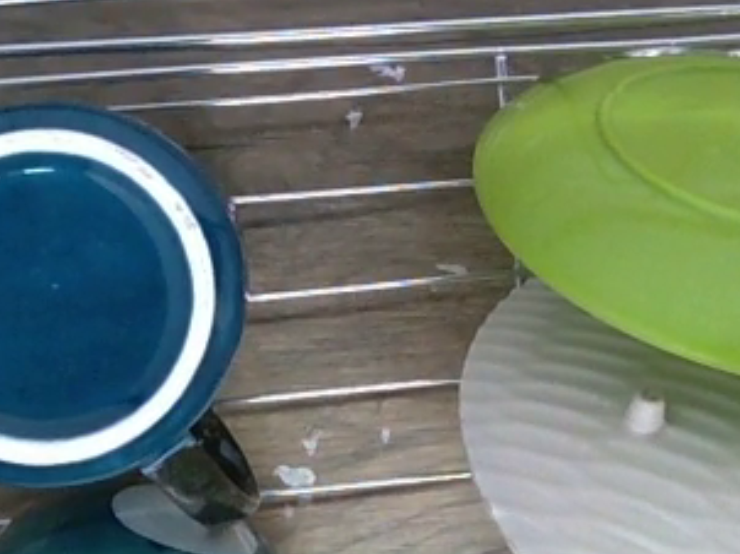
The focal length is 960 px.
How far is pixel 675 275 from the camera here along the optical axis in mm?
225

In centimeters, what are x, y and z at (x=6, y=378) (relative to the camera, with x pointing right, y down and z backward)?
(-7.5, 2.1, -19.6)

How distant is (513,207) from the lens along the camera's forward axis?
252 millimetres

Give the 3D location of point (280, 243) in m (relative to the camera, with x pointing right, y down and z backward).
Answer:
(-0.030, -0.011, -0.317)

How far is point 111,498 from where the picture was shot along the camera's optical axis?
0.864ft

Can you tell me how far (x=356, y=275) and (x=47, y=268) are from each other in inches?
5.52

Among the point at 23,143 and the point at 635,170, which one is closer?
the point at 23,143

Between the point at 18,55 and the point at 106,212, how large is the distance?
133 millimetres

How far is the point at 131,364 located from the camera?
0.652 ft

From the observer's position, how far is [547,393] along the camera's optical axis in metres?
0.26

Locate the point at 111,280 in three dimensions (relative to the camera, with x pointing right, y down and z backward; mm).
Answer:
(-54, 1, -197)

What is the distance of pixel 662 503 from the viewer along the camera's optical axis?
0.761 feet

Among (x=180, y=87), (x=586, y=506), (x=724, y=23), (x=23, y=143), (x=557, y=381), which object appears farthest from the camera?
(x=724, y=23)

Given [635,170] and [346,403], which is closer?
[635,170]

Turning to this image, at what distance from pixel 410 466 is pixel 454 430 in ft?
0.06

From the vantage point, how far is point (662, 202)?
237 millimetres

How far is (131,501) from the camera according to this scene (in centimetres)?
25.8

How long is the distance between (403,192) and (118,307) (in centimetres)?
14.5

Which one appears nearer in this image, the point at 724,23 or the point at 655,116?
the point at 655,116

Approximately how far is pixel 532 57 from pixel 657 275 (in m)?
0.13

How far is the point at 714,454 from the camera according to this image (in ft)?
0.78

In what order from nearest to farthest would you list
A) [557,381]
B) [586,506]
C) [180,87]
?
[586,506]
[557,381]
[180,87]

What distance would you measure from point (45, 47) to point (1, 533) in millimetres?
150
